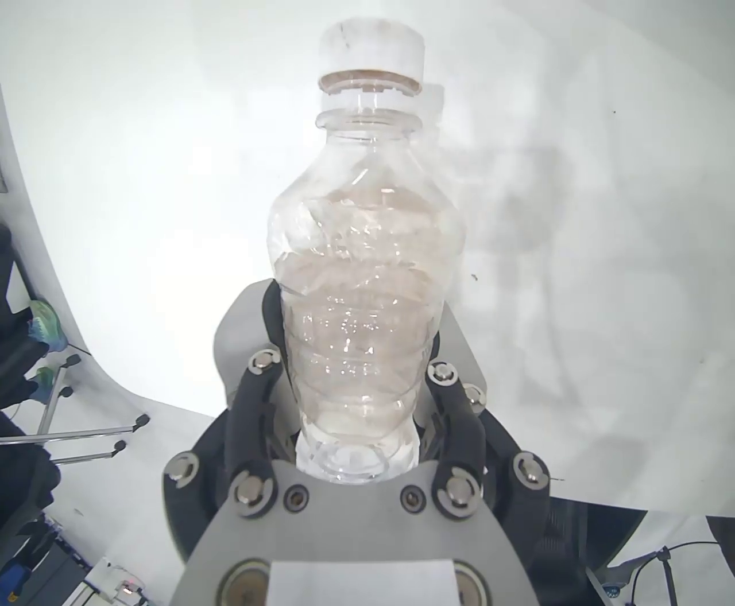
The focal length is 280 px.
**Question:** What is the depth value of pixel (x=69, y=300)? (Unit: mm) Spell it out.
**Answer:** two hundred seven millimetres

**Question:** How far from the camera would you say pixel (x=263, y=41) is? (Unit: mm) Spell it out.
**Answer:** one hundred five millimetres

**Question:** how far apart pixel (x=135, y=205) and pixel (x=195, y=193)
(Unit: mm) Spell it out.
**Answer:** forty-six millimetres

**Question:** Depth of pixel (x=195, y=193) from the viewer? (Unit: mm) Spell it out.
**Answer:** one hundred forty millimetres

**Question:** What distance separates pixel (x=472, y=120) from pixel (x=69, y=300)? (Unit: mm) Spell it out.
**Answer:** three hundred four millimetres

